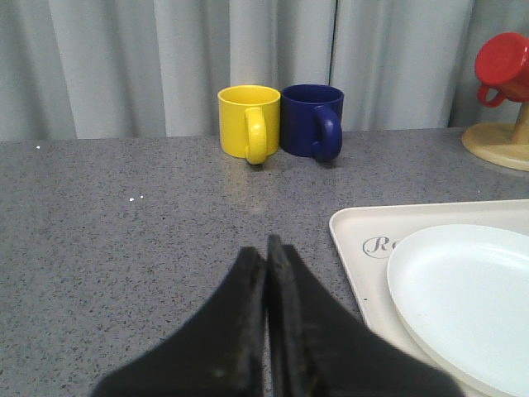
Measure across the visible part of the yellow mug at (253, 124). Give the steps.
True size ≈ 8.3 cm
Edge pixels: (220, 124), (278, 124)
Apparent size = 278 - 220 = 58 px
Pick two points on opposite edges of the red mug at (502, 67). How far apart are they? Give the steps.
True size ≈ 8.8 cm
Edge pixels: (502, 33), (502, 102)
Apparent size = 102 - 33 = 69 px
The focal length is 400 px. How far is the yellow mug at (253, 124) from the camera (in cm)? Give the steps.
Distance from the camera = focal length * true size / apparent size = 400 * 8.3 / 58 = 57.2 cm
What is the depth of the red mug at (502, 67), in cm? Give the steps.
Distance from the camera = focal length * true size / apparent size = 400 * 8.8 / 69 = 51.0 cm
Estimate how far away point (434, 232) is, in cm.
39.4
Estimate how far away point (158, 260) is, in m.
0.39
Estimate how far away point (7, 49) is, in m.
0.58
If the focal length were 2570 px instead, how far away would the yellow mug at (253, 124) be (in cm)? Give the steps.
Distance from the camera = focal length * true size / apparent size = 2570 * 8.3 / 58 = 367.8 cm
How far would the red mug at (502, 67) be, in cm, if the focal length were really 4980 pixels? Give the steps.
Distance from the camera = focal length * true size / apparent size = 4980 * 8.8 / 69 = 635.1 cm
